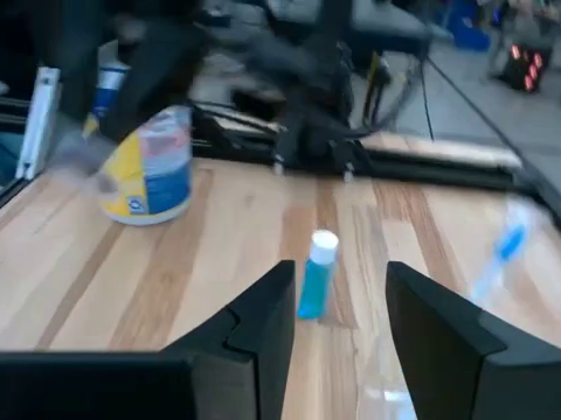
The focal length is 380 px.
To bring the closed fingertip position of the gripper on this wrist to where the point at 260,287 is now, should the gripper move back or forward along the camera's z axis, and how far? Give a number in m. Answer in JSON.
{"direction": "back", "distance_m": 0.022}

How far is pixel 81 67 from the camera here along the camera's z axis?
0.18m

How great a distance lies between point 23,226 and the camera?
429 mm

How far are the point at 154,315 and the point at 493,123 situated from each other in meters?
3.90

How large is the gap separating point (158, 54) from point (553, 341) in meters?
0.44

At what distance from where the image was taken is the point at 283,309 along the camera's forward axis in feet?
0.26

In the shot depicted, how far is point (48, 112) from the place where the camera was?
517mm

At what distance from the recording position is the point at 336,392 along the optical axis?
1.004ft

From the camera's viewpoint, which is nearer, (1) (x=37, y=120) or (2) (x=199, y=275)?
(2) (x=199, y=275)

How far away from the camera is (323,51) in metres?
0.49

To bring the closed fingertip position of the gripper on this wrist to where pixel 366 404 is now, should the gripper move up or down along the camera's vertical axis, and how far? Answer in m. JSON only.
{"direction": "down", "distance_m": 0.139}

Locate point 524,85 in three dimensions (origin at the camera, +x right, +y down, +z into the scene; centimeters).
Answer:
(296.3, -151.3, 437.1)

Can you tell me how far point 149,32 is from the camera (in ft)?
0.59

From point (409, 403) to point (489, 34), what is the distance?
6044mm

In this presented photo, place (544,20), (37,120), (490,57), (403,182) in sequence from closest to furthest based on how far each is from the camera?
(37,120) → (403,182) → (544,20) → (490,57)

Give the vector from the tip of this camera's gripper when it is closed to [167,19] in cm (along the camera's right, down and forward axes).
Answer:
(-7.4, -11.4, 8.4)

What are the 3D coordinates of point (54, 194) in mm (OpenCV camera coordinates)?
(-277, -19, 480)

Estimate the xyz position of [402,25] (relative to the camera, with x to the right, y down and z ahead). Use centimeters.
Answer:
(31.9, -48.2, 96.0)

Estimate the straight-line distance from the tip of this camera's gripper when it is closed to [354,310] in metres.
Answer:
0.29

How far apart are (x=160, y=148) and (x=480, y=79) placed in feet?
17.24

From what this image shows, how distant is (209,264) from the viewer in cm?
41.0

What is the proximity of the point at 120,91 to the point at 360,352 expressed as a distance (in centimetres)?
28.5

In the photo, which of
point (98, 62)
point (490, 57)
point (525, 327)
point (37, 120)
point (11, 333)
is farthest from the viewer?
point (490, 57)

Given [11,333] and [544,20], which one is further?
[544,20]

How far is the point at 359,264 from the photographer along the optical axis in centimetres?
43.1

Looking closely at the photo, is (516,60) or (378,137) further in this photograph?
(516,60)

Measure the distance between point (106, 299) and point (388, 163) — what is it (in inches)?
17.65
